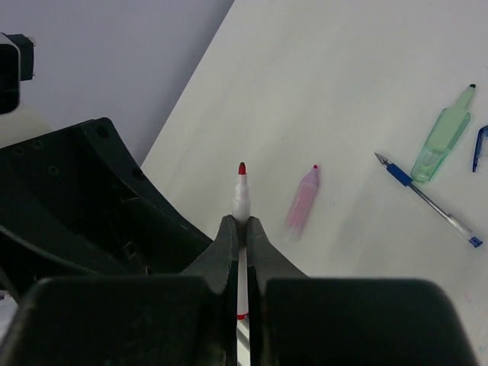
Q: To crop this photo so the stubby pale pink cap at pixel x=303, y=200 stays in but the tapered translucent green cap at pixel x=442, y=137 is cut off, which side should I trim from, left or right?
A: right
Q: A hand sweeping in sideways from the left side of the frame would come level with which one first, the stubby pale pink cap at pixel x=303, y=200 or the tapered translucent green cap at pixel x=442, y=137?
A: the stubby pale pink cap
